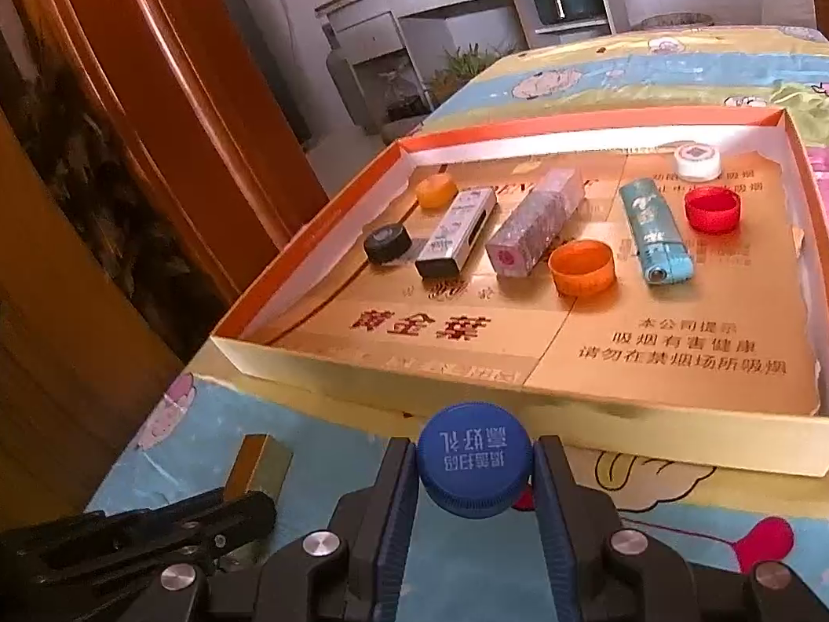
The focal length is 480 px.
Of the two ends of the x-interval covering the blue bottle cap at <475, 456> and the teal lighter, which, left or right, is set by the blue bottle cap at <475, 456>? Left
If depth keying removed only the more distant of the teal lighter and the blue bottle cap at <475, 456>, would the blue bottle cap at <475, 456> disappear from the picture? No
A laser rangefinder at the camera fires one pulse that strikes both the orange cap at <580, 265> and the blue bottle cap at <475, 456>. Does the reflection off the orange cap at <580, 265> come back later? Yes
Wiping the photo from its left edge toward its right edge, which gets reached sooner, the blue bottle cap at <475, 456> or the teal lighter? The blue bottle cap
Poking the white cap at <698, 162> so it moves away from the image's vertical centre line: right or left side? Left
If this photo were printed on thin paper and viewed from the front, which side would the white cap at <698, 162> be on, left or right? Right
